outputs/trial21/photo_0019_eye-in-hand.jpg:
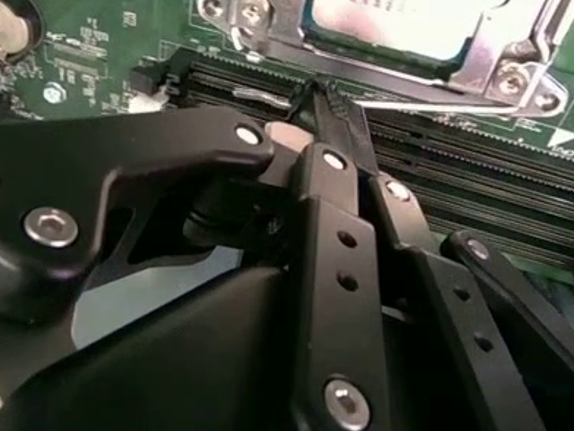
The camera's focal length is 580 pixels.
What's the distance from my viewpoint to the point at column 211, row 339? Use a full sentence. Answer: The distance between the lens and the point at column 211, row 339 is 7.5 centimetres.
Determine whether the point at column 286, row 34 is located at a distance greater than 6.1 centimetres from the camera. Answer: yes
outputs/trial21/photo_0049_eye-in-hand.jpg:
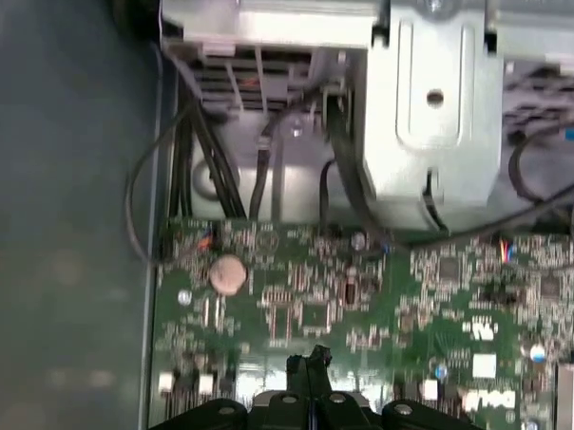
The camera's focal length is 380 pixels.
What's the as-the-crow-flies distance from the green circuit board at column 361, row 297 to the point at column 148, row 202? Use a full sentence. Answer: Going straight from the green circuit board at column 361, row 297 to the point at column 148, row 202 covers 12.7 centimetres.
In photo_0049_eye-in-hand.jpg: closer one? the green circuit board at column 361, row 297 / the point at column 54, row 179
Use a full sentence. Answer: Depth-wise, of the green circuit board at column 361, row 297 and the point at column 54, row 179, the nearer is the point at column 54, row 179.
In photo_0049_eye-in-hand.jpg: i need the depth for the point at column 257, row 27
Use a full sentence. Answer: In camera coordinates, the point at column 257, row 27 has a depth of 13.3 centimetres.
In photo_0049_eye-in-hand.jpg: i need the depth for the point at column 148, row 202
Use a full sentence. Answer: The photo places the point at column 148, row 202 at a depth of 19.9 centimetres.
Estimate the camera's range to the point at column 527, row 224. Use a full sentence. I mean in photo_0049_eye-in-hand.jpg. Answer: The point at column 527, row 224 appears at a camera distance of 22.2 centimetres.
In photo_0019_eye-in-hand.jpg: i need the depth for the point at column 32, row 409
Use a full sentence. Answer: In camera coordinates, the point at column 32, row 409 has a depth of 5.8 centimetres.
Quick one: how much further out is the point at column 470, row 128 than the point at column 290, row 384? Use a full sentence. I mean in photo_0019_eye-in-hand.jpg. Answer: Relative to the camera, the point at column 470, row 128 is deeper than the point at column 290, row 384 by 9.9 centimetres.
